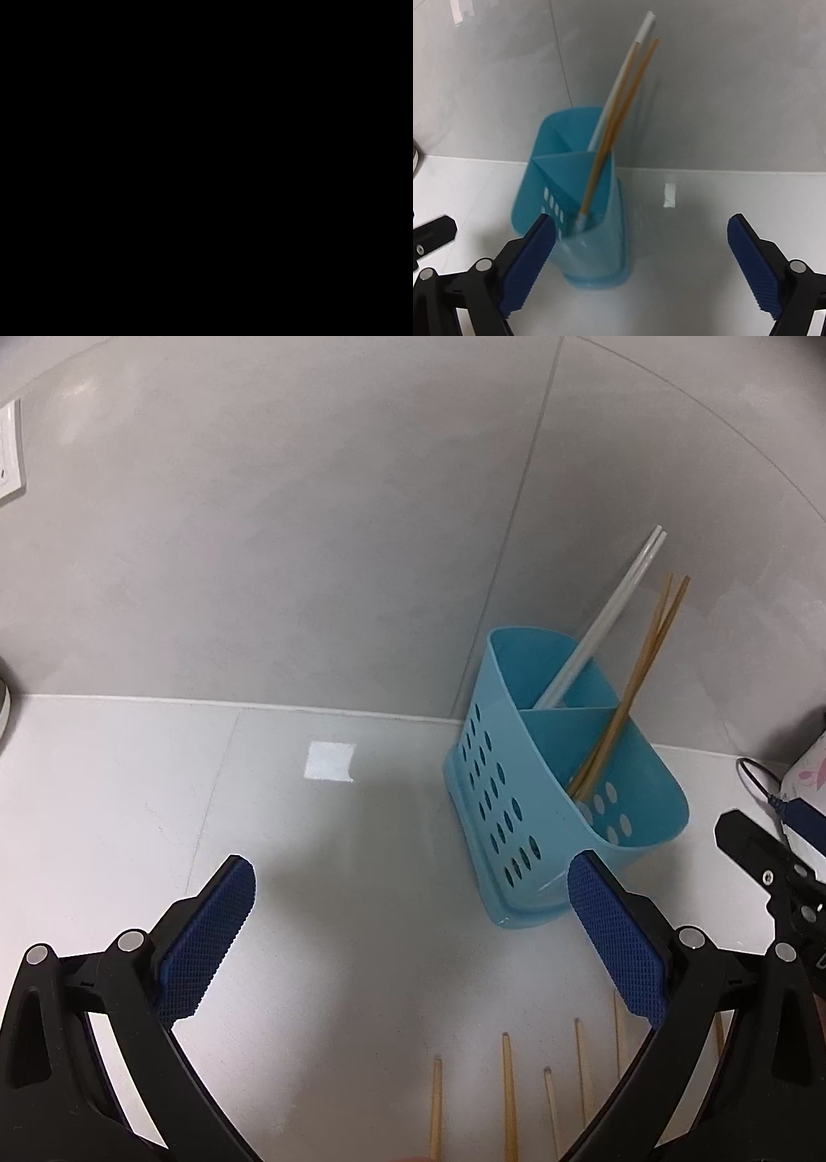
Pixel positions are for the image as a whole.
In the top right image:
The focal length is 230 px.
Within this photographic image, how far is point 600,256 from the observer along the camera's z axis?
7.27 inches

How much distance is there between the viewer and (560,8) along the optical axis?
0.202 m

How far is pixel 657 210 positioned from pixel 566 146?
0.465ft

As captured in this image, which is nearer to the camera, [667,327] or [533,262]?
[533,262]

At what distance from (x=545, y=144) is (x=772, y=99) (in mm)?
268

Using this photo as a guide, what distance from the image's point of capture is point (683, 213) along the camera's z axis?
0.961 feet

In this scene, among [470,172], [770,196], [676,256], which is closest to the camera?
[676,256]

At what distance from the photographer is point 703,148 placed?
304mm

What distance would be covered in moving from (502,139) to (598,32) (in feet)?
0.825

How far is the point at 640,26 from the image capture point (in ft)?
0.671

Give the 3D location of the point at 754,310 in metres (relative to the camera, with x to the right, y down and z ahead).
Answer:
(0.140, 0.158, 0.189)

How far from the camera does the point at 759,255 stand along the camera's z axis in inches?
2.92

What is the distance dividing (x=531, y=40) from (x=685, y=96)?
0.644 feet

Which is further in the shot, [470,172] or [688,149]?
[470,172]

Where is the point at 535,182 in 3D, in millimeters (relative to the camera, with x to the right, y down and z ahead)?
(-81, 14, 215)

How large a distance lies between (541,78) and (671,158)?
0.209 metres

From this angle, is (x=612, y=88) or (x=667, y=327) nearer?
(x=667, y=327)

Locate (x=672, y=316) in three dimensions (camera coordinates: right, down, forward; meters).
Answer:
(0.050, 0.157, 0.206)

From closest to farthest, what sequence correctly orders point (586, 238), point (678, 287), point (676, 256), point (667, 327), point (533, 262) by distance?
1. point (533, 262)
2. point (586, 238)
3. point (667, 327)
4. point (678, 287)
5. point (676, 256)

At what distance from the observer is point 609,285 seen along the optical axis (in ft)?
0.771

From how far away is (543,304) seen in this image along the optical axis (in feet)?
0.752

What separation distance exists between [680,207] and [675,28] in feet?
0.717

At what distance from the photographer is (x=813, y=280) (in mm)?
53
